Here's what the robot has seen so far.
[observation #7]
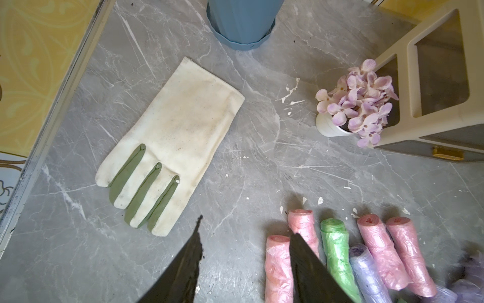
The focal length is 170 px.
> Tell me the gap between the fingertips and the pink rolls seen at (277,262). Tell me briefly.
18.6 cm.
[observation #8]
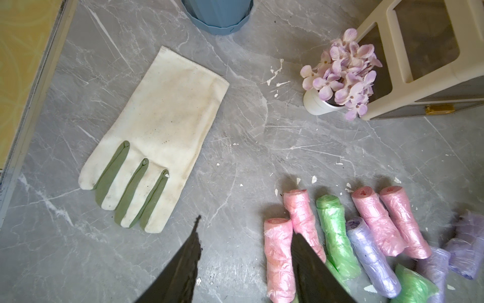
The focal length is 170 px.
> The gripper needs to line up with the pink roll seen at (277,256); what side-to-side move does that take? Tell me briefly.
Roughly 4.7 cm to the right.
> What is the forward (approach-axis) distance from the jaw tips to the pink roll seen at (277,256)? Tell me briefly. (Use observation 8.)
8.6 cm in the pointing direction.
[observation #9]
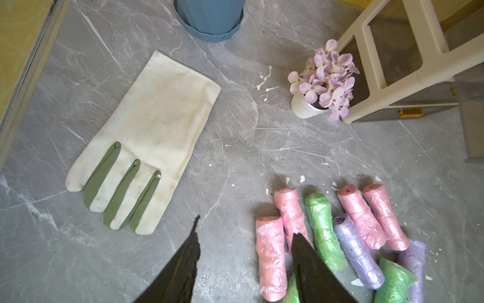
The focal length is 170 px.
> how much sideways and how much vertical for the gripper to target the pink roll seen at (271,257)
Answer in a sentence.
Move 4.0 cm to the right and 15.4 cm down to align with the pink roll seen at (271,257).
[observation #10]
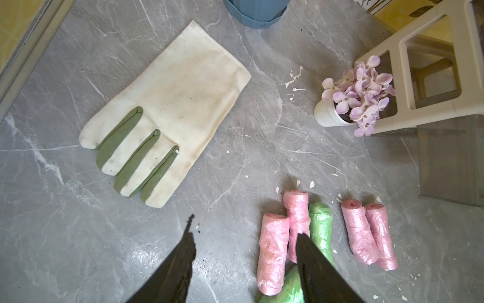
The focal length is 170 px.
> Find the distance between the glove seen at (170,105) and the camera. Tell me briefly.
Looks like 25.2 cm.
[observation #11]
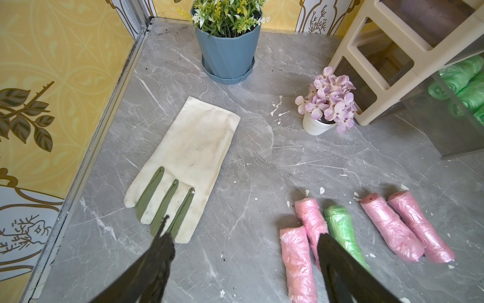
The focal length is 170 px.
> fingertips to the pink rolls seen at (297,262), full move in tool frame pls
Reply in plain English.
8.1 cm to the right, 16.9 cm down and 9.0 cm forward to reach the pink rolls seen at (297,262).
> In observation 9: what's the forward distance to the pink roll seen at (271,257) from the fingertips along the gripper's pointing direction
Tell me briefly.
Looks like 8.8 cm.
